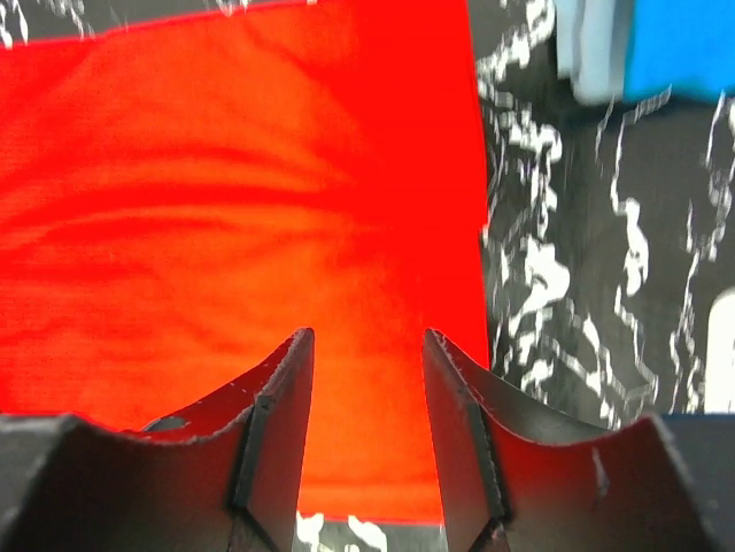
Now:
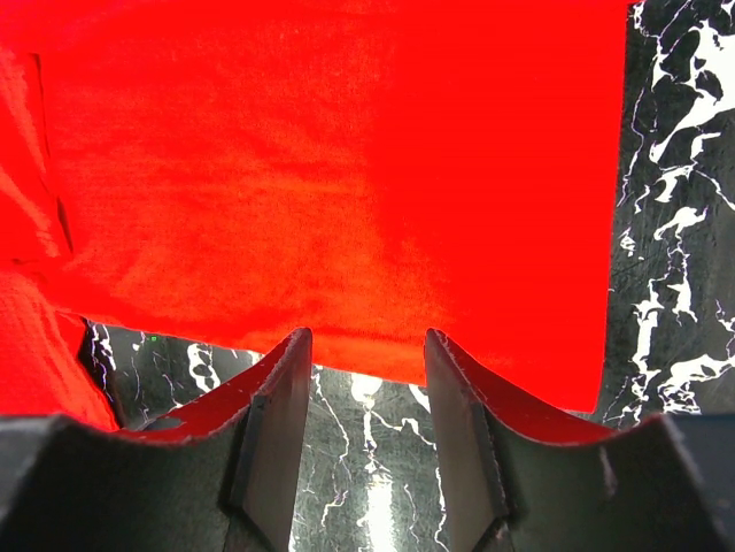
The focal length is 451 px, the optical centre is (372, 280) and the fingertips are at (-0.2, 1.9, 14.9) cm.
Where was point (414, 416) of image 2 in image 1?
[355, 547]
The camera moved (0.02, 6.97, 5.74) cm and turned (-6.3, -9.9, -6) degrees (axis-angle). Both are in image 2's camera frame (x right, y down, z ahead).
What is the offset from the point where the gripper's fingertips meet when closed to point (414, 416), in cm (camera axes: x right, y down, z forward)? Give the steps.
In image 1: (355, 547)
Lens distortion: small
Without the rotation = (355, 547) rotated by (6.3, 9.9, 6) degrees = (408, 486)
Disparity in y = 486 - 416 = 70 px
Pixels from centre = 486 - 280 = 206 px
Depth = (focal length × move down - pixels from centre × move ahead) / disparity = (451 × 6.97 - 206 × 5.74) / 70 = (3143.47 - 1182.44) / 70 = 1961.03 / 70 = 28.0 cm
Right of the camera = (x - centre x) × depth / focal length = (414 - 372) × 28.0 / 451 = 2.6 cm
Down from the camera = (y - centre y) × depth / focal length = (416 - 280) × 28.0 / 451 = 8.4 cm
Offset = (right, down, depth) - fingertips = (2.6, 8.4, 28.0) - (-0.2, 1.9, 14.9) = (2.8, 6.5, 13.1) cm
Between the fingers? no
